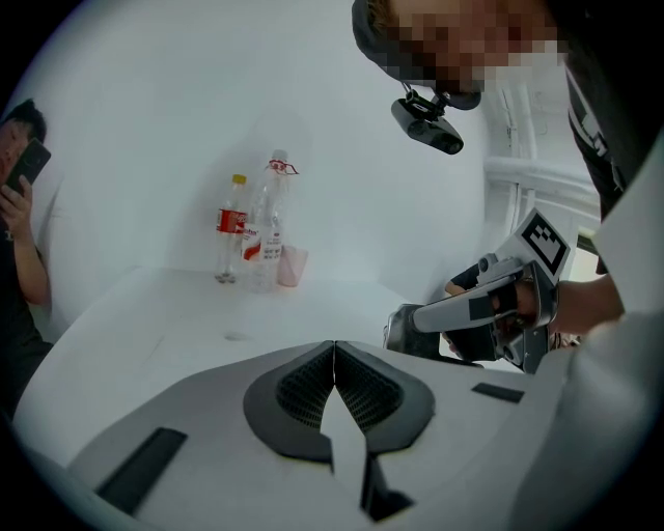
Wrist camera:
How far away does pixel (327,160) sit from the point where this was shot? around 366 millimeters
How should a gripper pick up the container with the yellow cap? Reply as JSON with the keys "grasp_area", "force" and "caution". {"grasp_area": "around the middle of the body", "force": "gentle", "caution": "keep it upright and avoid knocking over the items right beside it"}
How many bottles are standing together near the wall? There are two bottles.
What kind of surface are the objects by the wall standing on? A plain white surface
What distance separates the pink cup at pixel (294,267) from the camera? around 395 millimeters
